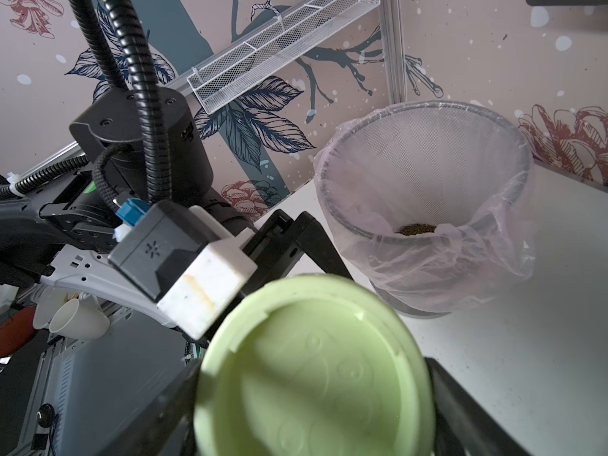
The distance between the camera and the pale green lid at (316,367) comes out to 9.1 centimeters.
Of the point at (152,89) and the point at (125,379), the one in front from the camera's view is the point at (152,89).
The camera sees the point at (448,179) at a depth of 41.8 centimeters.
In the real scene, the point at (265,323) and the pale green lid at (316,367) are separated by 2.3 centimeters, point to point.
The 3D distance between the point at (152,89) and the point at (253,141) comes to 63.3 centimeters.
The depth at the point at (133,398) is 57.7 centimeters.
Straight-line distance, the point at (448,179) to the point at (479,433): 42.5 centimeters.
